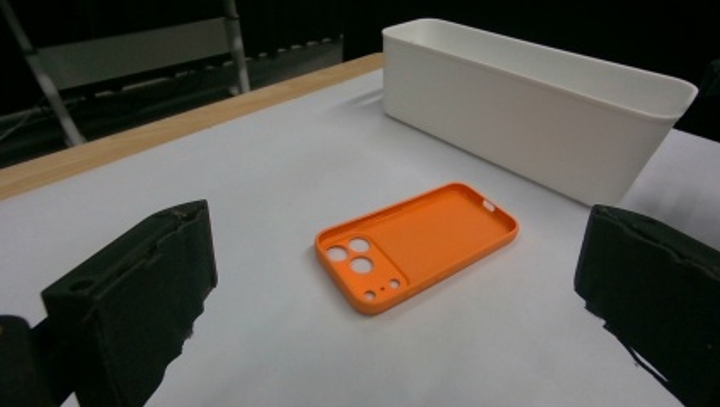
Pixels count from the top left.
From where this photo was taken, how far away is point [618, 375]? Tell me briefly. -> Measured from the camera, point [618, 375] is 21 cm away.
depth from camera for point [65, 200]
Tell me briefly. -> The estimated depth of point [65, 200] from the camera is 31 cm.
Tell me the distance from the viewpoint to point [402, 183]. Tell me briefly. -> The distance between the lens and point [402, 183] is 34 cm.
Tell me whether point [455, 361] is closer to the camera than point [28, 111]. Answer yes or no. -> yes
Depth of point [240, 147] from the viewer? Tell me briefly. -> In camera coordinates, point [240, 147] has a depth of 38 cm.
